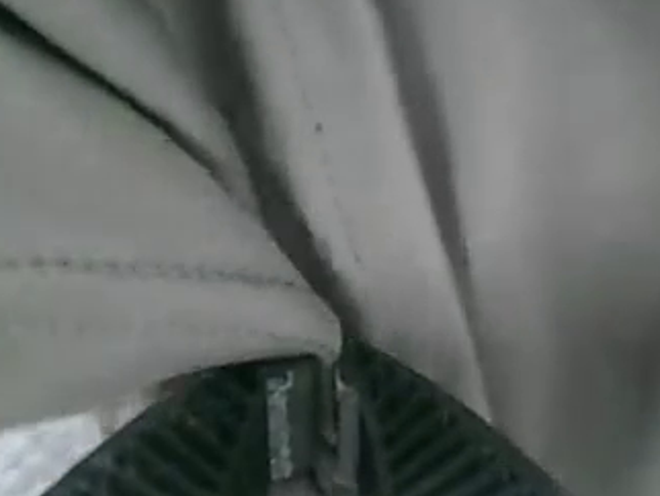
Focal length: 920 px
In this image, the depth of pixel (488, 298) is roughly 12 cm.
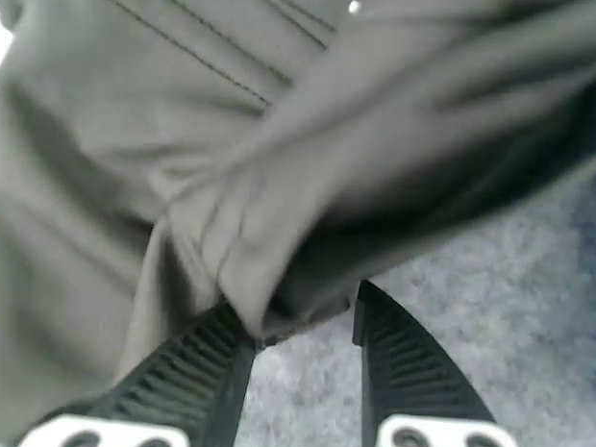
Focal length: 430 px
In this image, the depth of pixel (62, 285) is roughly 13 cm.
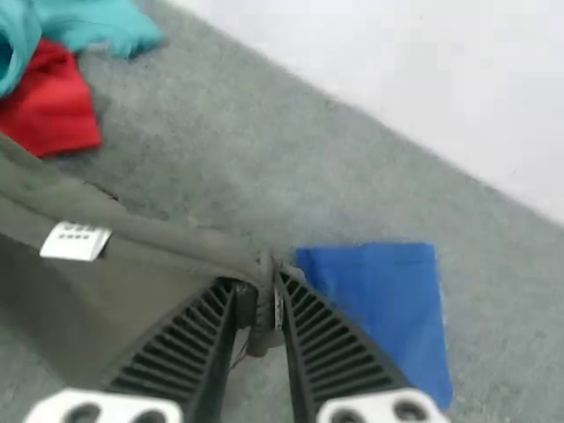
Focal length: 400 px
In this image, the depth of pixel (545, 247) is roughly 53 cm.
